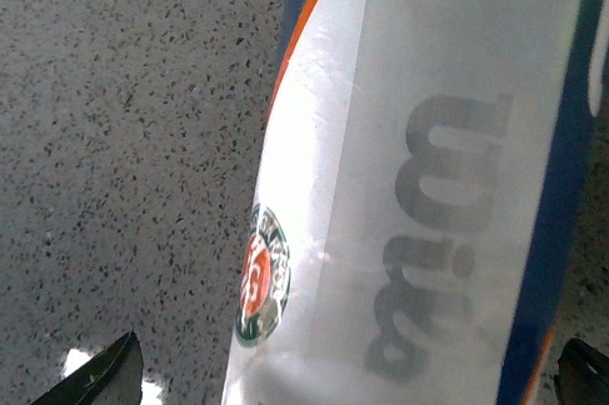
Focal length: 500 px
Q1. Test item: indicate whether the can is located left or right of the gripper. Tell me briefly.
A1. Should be right.

